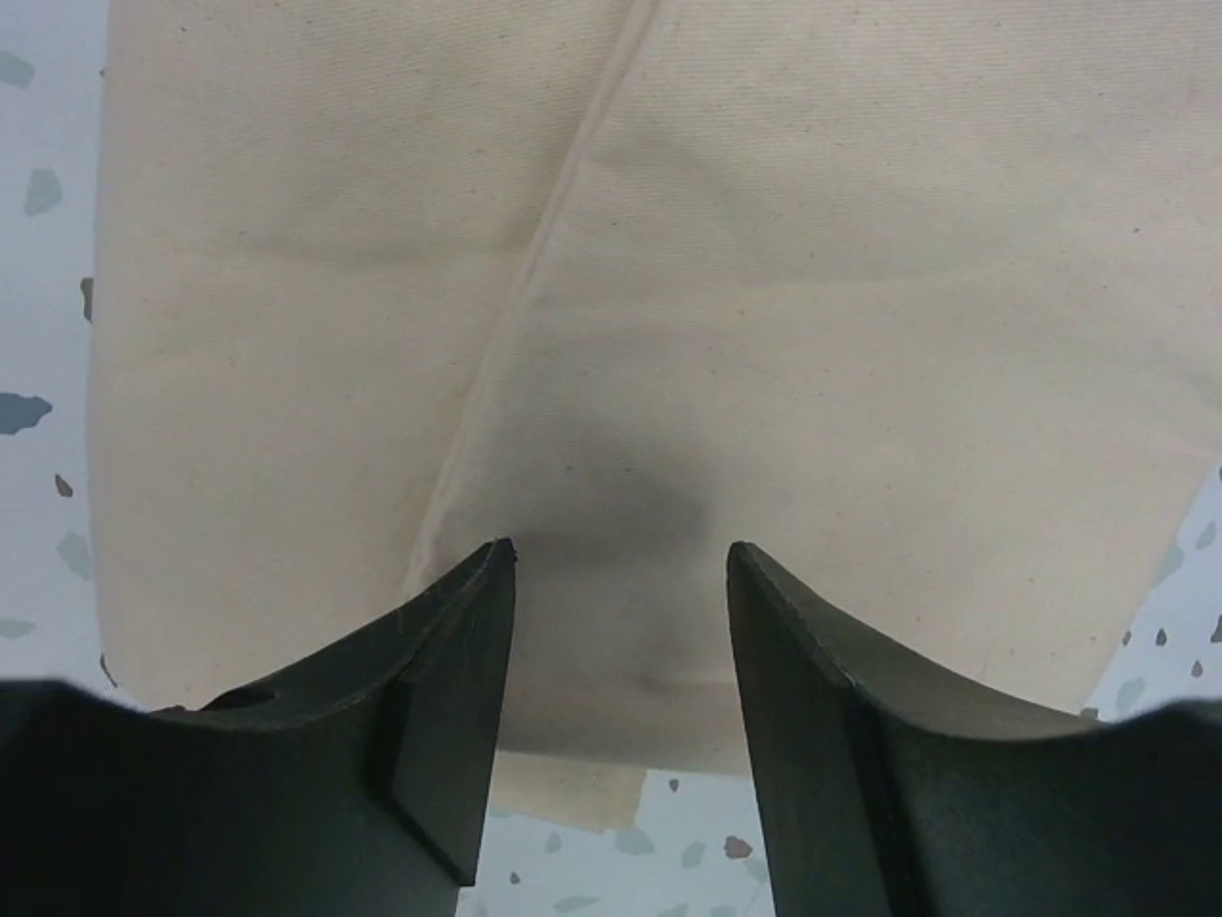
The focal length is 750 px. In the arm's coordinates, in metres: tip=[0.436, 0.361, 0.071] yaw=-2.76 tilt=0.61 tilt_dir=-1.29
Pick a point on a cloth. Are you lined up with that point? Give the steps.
Cloth: pixel (625, 287)
Going straight down, the gripper lands at: (615, 540)
Gap right in the image: about 0.001 m
Gap up in the image: about 0.053 m
Image right, in the arm's axes = (cos(yaw), sin(yaw)) = (cos(-2.76), sin(-2.76)) = (-0.928, -0.372)
Image up, in the arm's axes = (-sin(yaw), cos(yaw)) = (0.372, -0.928)
Move = gap right * image right + gap up * image up = 0.001 * (-0.928, -0.372) + 0.053 * (0.372, -0.928) = (0.019, -0.050) m
New position = tip + move = (0.436, 0.361) + (0.019, -0.050) = (0.455, 0.311) m
Distance to move = sqrt(0.019^2 + (-0.050)^2) = 0.053 m
Lined up (within 0.02 m)? 0.053 >= 0.02, so no
